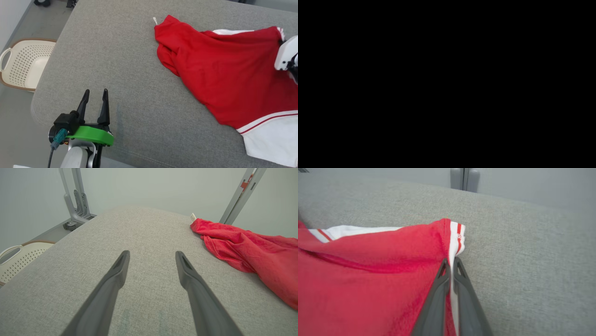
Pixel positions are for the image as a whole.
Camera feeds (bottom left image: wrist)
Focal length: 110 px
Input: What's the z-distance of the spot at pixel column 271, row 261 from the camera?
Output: 19.1 centimetres
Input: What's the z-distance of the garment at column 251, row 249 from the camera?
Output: 21.0 centimetres
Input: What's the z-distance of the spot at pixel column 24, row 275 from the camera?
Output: 19.2 centimetres
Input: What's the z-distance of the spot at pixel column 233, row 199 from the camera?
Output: 60.2 centimetres
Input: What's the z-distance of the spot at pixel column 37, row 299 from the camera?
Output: 16.1 centimetres
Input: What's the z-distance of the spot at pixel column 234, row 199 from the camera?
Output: 60.4 centimetres
